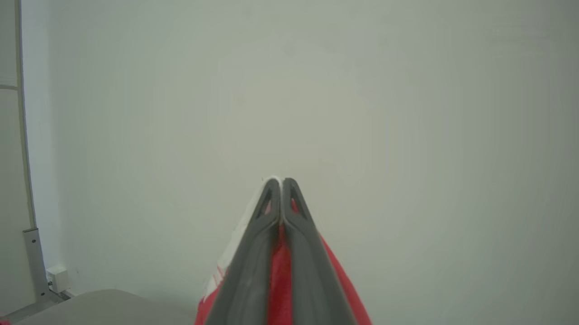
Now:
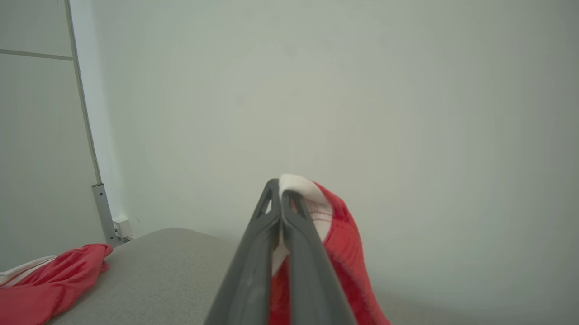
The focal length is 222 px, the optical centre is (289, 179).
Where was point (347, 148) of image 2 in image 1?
[313, 199]
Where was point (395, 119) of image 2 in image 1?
[364, 170]
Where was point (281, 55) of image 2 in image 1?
[241, 97]
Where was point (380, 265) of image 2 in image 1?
out of view
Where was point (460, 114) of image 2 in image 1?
[432, 166]
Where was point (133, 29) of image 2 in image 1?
[86, 61]
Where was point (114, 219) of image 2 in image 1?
[48, 270]
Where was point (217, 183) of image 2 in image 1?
[168, 233]
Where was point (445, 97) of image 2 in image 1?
[415, 148]
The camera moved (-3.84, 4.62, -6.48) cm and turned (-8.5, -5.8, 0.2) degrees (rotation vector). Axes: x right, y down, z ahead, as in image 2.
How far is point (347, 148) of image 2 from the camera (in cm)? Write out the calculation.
Match in image 1: (313, 199)
Lens distortion: small
With the camera's turn undone = (313, 199) rotated by (8.5, 5.8, -0.2) degrees = (336, 166)
Shift in y = 166 - 148 = 18 px
Pixels from centre = 166 - 179 = -13 px
Depth = (focal length * move down - pixels from centre * move ahead) / shift = (222 * 4.62 - (-13) * (-6.48)) / 18 = (1025.64 - 84.24) / 18 = 941.4 / 18 = 52.3 cm
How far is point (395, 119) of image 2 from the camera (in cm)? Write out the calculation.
Match in image 1: (364, 170)
Lens distortion: small
With the camera's turn undone = (364, 170) rotated by (8.5, 5.8, -0.2) degrees = (392, 135)
Shift in y = 135 - 119 = 16 px
Pixels from centre = 135 - 179 = -44 px
Depth = (focal length * move down - pixels from centre * move ahead) / shift = (222 * 4.62 - (-44) * (-6.48)) / 16 = (1025.64 - 285.12) / 16 = 740.52 / 16 = 46.3 cm
